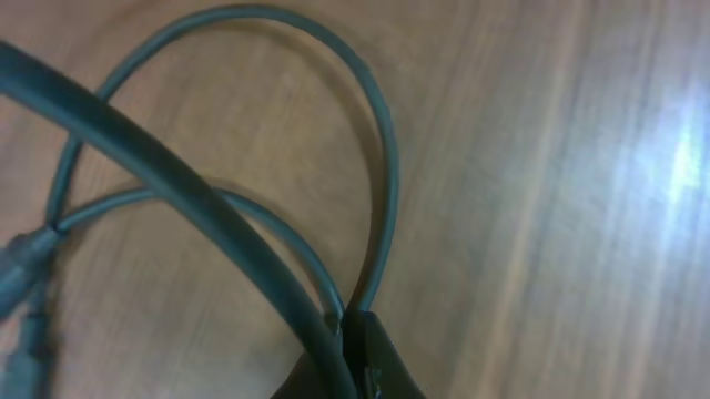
Who is nearer to the camera, the spot at pixel x=77, y=26 or the spot at pixel x=609, y=210? Answer in JSON.
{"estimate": "spot at pixel x=609, y=210"}
How far is the spot at pixel x=132, y=95 from where the picture was taken? In inches, please. Answer in JSON.
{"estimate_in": 5.0}
Depth estimate for the spot at pixel x=537, y=147, please. In inches, please. Answer in JSON.
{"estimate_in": 4.1}
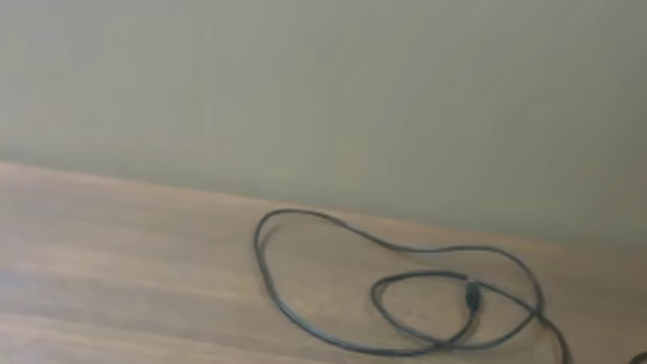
How far is the spot at pixel x=523, y=266 from where the picture was taken? In inches, please. Answer in JSON.
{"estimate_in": 22.1}
Depth estimate for the spot at pixel x=639, y=144, please. In inches, please. Answer in JSON.
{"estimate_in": 22.8}
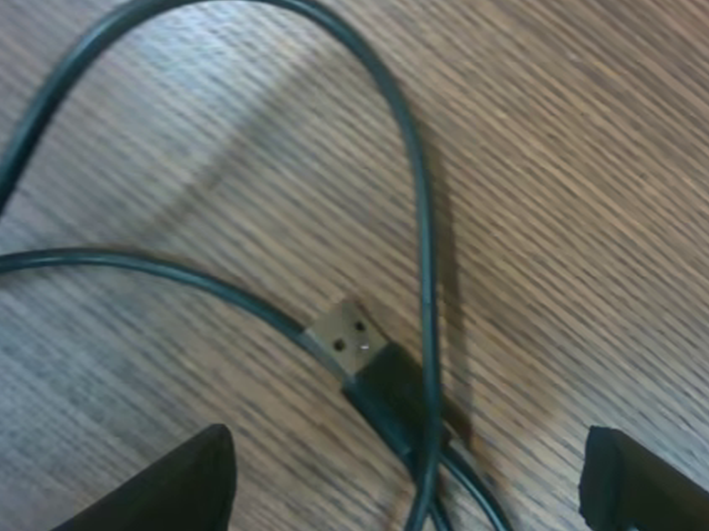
How far is the spot at pixel x=357, y=458 from where the picture was taken? In inches, please. Answer in JSON.
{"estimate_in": 4.5}
Depth estimate for the spot at pixel x=661, y=84, please. In inches, please. Answer in JSON.
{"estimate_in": 3.9}
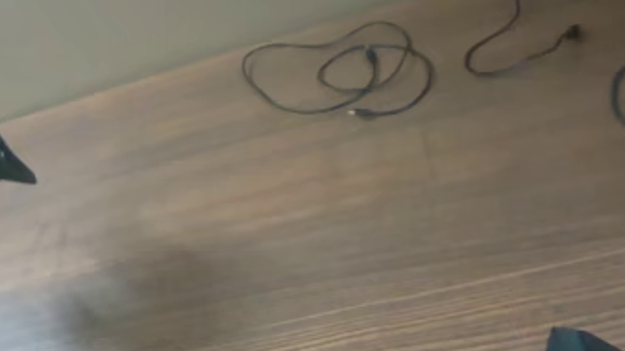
How far is the spot at pixel x=572, y=106 from where the picture was taken? In inches, please. Answer in JSON.
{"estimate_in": 25.5}
Depth estimate for the spot at pixel x=328, y=241, please. In inches, please. Answer in JSON.
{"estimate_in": 23.8}
